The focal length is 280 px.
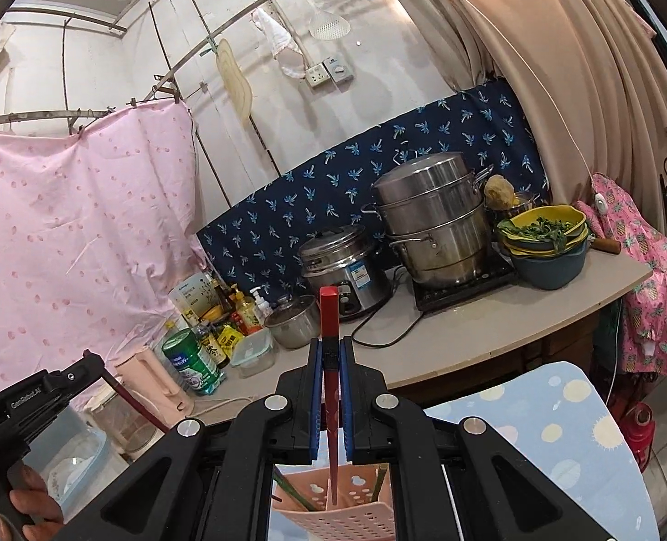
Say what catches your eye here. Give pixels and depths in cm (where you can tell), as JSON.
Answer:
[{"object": "red chopstick", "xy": [330, 335], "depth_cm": 10.7}, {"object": "dotted bench", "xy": [571, 427]}]

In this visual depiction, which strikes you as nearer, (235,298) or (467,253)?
(467,253)

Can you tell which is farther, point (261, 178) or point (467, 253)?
point (261, 178)

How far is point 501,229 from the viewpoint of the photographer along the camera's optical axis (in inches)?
23.95

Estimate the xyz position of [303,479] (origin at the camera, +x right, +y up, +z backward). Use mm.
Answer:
(-38, -263, -284)

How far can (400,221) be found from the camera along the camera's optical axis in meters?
0.673

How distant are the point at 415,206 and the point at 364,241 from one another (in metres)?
0.255

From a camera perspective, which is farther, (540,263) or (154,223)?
(154,223)

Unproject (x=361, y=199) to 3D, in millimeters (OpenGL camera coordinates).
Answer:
(101, 258, -1003)

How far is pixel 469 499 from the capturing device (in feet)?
0.142

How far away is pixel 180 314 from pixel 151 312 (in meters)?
0.175

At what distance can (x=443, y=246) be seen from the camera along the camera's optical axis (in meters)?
0.635

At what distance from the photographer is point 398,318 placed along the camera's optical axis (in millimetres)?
765

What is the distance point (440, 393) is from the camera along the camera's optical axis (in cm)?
59.4

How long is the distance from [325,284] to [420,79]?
89.1 cm

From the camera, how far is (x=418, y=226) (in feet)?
2.117

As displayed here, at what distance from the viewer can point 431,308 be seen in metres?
0.704

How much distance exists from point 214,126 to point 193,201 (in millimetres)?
366
